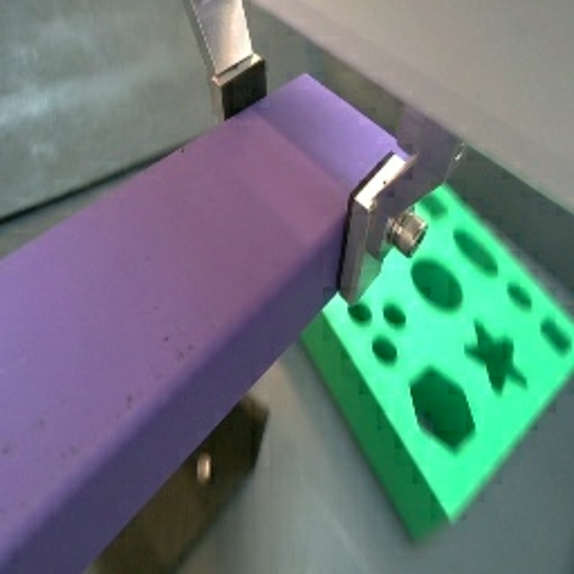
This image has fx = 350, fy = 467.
Of the two, point (x=218, y=476) and point (x=276, y=400), which one is farther back? point (x=276, y=400)
Compare the depth of point (x=402, y=218) and point (x=483, y=341); which is closer to the camera? point (x=402, y=218)
Depth estimate for point (x=395, y=229), please. 11.3 cm
